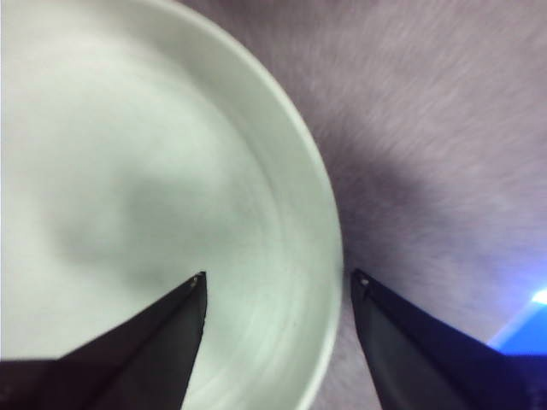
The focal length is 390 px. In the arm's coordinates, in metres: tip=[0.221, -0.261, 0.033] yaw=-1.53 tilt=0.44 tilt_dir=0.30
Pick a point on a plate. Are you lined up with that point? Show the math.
Plate: pixel (129, 171)
Where the gripper would land: (285, 277)
Error right in the picture ≈ -0.064 m
Error up in the picture ≈ 0.043 m
Picture right, in the arm's axes = (cos(yaw), sin(yaw)) = (cos(-1.53), sin(-1.53)) = (0.041, -0.999)
Picture up, in the arm's axes = (-sin(yaw), cos(yaw)) = (0.999, 0.041)
Move = error right × picture right + error up × picture up = -0.064 × (0.041, -0.999) + 0.043 × (0.999, 0.041) = (0.040, 0.066) m
Target = tip + move = (0.221, -0.261) + (0.040, 0.066) = (0.261, -0.195) m
Distance to move = √(0.040² + 0.066²) = 0.077 m
Lined up (within 0.02 m)? 0.077 ≥ 0.02, so no
